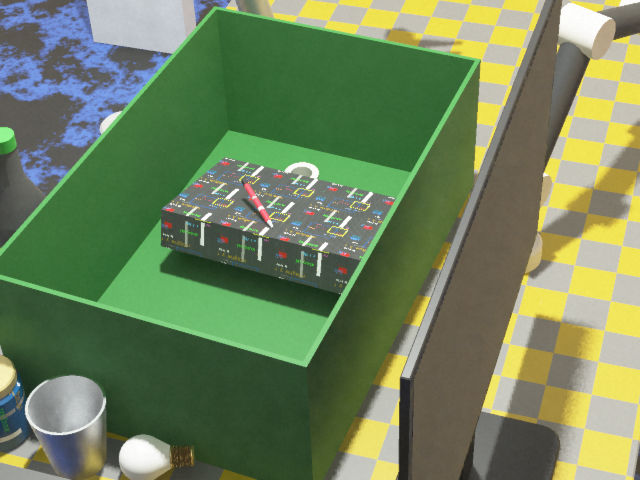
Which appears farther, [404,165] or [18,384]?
[404,165]

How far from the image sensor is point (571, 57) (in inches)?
62.96

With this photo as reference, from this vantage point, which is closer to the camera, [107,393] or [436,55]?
[107,393]

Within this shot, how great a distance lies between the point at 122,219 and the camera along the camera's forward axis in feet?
5.65

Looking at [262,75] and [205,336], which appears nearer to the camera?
[205,336]

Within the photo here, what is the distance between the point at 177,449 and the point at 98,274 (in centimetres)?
32.2

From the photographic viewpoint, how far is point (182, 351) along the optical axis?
4.538 ft

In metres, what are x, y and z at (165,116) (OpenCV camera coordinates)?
(-0.214, -0.171, 1.770)

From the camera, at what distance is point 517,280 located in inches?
57.71

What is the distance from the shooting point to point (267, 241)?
1647 millimetres

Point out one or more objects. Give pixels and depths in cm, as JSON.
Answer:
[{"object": "bulb", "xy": [152, 457], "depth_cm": 145.6}, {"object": "pen", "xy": [257, 202], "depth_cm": 168.5}]

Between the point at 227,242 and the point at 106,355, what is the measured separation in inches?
11.31

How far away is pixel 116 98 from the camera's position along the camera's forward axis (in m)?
3.16

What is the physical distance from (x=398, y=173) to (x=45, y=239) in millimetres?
575

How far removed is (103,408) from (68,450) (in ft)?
0.20

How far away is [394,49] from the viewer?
69.41 inches

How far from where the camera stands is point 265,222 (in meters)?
1.68

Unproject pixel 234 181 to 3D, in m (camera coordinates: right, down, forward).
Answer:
(-0.119, -0.081, 1.779)
